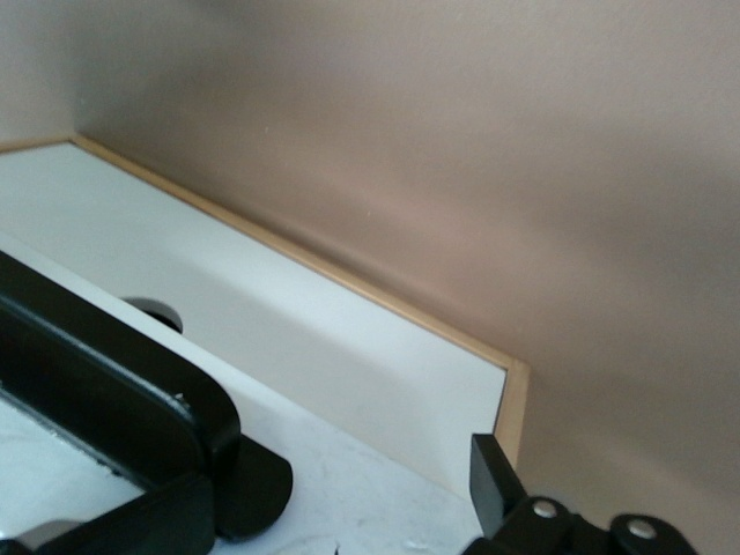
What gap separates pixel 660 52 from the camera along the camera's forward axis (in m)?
0.172

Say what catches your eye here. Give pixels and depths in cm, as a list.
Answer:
- panel (382, 498): 16.5 cm
- handle (116, 389): 13.7 cm

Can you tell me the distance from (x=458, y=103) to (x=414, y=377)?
0.137 meters

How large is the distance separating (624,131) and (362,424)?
0.173 metres

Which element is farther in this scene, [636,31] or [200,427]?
[636,31]

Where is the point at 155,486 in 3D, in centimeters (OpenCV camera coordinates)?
(-5.6, 5.4, 11.5)

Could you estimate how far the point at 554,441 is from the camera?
0.268 m

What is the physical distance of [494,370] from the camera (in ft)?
0.814

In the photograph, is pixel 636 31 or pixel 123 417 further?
pixel 636 31

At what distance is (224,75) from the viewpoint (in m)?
0.250

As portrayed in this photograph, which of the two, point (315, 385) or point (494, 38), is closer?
point (494, 38)

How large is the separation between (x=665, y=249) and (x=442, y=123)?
118 mm

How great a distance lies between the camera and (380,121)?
226 mm

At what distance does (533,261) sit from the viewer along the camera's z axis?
0.227 m

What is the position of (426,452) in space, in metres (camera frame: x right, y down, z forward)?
(0.024, 0.079, 0.205)

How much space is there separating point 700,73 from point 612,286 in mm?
95

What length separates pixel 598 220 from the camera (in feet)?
0.678

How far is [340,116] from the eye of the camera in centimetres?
23.4
